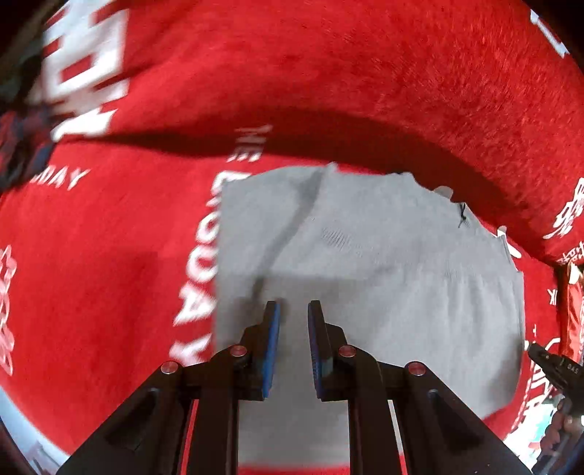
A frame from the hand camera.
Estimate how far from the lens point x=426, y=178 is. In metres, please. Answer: 0.259 metres
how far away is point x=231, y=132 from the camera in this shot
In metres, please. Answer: 0.229 metres
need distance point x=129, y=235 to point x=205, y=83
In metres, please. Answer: 0.178 metres
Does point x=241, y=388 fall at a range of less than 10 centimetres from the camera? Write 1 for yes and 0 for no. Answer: 1
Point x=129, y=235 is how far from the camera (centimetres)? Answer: 19.5 centimetres
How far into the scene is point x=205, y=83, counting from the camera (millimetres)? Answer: 169 millimetres
